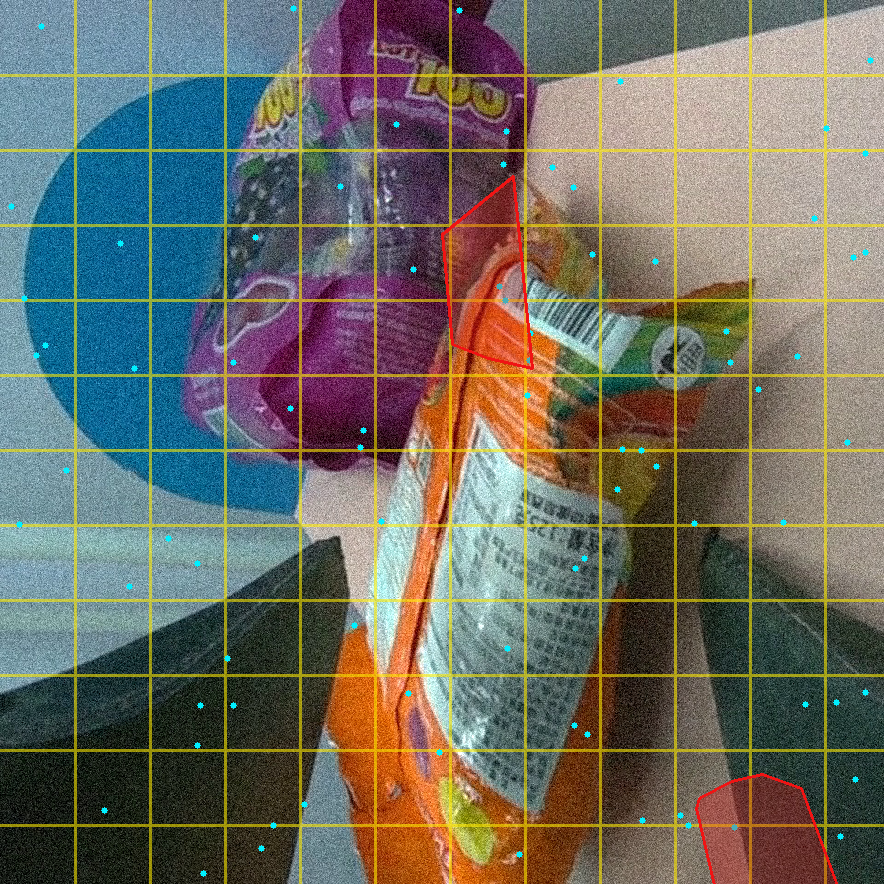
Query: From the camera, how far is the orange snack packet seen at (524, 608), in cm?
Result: 13.8 cm.
